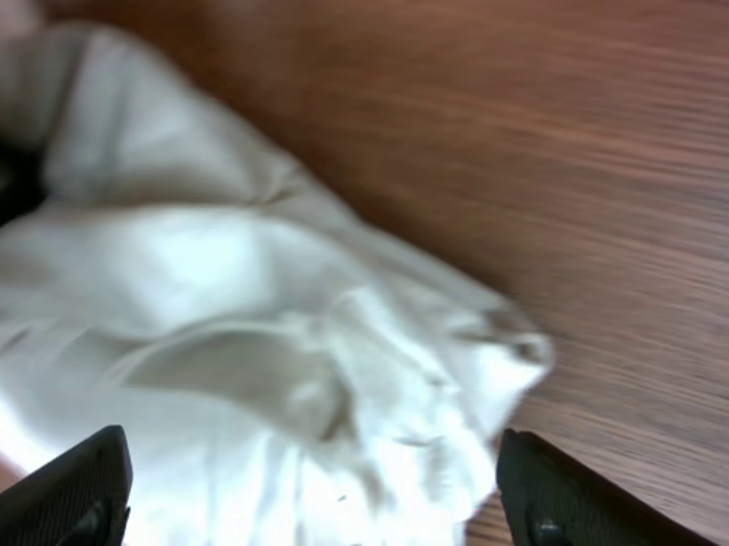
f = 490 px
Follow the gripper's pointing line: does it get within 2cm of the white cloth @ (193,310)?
no
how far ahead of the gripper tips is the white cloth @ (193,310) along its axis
7.0cm in the pointing direction.
